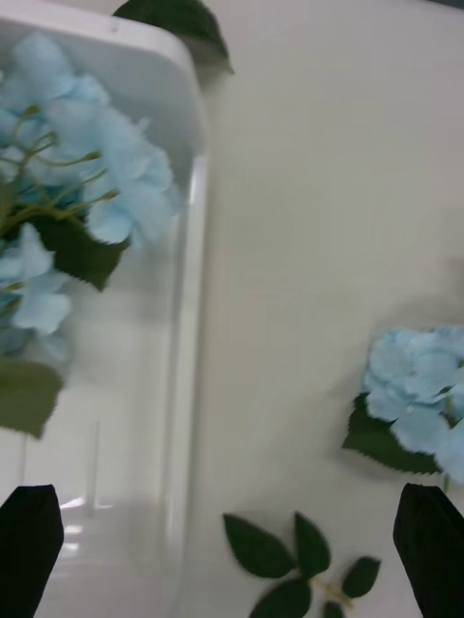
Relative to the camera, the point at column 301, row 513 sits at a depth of 33.5 centimetres.
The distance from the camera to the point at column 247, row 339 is 33.0 centimetres.
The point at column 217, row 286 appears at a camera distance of 32.5 centimetres.
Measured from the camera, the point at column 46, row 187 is 22.9 centimetres away.
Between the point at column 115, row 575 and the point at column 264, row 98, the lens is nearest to the point at column 115, row 575.
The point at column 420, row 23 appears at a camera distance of 38.3 centimetres.
